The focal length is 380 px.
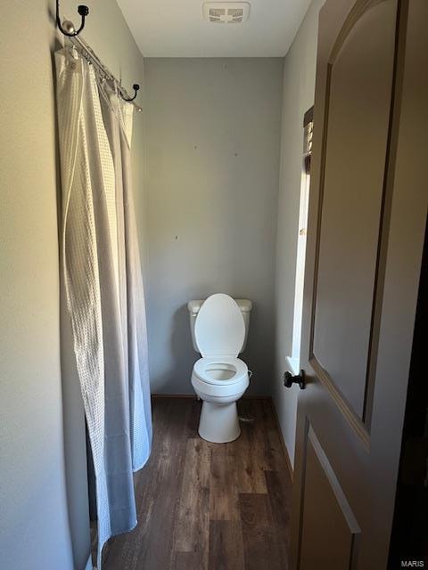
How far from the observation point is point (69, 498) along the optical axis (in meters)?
1.30

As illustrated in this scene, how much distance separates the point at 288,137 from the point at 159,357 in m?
1.81

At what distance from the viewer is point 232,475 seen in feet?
6.89

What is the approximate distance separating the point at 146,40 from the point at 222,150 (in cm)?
80

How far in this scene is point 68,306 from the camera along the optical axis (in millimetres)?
1221

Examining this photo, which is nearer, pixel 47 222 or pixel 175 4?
pixel 47 222

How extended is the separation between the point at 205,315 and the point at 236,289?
0.34 meters

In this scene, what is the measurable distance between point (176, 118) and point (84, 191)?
1.62 metres

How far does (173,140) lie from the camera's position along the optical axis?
262cm

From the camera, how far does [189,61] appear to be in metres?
2.52

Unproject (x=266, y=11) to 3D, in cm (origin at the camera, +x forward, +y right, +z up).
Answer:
(190, 26, 139)

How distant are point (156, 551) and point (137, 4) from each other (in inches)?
100

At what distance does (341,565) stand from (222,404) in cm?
153

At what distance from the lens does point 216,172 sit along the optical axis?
8.70ft

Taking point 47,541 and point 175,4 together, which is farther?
point 175,4

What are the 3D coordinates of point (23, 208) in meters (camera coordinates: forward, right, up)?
(0.98, -0.49, 0.20)

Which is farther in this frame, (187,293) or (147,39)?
(187,293)

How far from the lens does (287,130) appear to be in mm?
2359

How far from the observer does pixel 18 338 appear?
968 millimetres

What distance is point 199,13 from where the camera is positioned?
1.94m

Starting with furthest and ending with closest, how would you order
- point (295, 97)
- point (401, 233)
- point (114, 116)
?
point (295, 97)
point (114, 116)
point (401, 233)

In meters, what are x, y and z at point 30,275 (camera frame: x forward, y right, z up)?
(1.02, -0.50, 0.03)

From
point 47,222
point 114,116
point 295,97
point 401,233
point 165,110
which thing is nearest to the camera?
point 401,233
